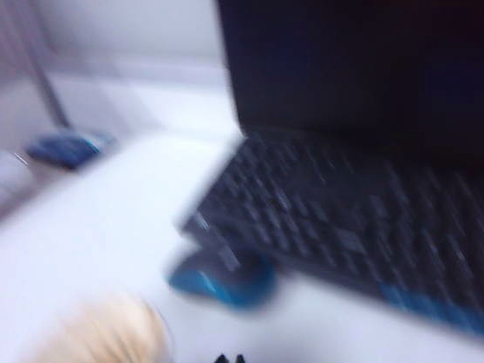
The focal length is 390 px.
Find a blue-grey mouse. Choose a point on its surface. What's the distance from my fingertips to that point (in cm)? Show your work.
Where the fingertips would meet: pixel (233, 360), depth ≈ 9.6 cm
Blue-grey mouse: pixel (237, 277), depth ≈ 30.4 cm
Ahead = object depth − fingertip depth = 30.4 − 9.6 = 20.8 cm
Right of the fingertips ≈ -1.7 cm
Down from the fingertips ≈ 1.7 cm
Straight-line distance = √(ahead² + right² + down²) = √(20.8² + (-1.7)² + 1.7²) = 20.9 cm
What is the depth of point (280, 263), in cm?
33.2
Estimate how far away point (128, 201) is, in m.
0.471
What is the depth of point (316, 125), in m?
0.353
